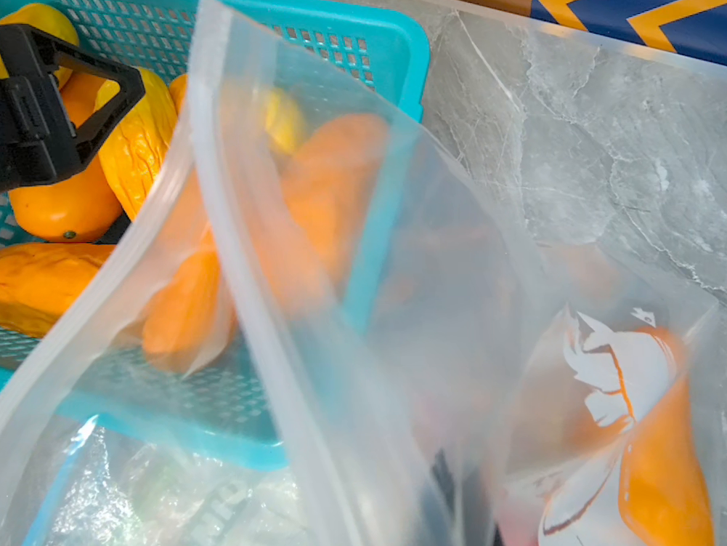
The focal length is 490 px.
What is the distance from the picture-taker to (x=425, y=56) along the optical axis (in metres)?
0.296

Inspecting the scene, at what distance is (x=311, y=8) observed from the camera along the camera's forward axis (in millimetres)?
325

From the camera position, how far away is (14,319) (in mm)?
371

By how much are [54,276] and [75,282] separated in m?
0.014

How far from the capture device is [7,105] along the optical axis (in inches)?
9.82

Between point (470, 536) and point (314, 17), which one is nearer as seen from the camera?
point (470, 536)

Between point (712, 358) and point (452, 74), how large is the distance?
291 millimetres

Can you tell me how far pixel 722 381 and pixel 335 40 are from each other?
0.346m

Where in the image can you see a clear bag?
[346, 253]

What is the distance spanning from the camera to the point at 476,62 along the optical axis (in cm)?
40.6

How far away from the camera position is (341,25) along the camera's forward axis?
12.72 inches

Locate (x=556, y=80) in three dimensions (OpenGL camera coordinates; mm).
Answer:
(166, 155, -384)

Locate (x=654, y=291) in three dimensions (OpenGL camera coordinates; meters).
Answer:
(0.211, -0.013, -0.326)

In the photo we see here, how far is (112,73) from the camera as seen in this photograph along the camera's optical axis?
0.938 feet

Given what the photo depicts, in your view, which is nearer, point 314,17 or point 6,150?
point 6,150

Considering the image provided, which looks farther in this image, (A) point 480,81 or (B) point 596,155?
(A) point 480,81

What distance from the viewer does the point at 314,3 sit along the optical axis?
32.6 centimetres

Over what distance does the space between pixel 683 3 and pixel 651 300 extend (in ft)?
0.753
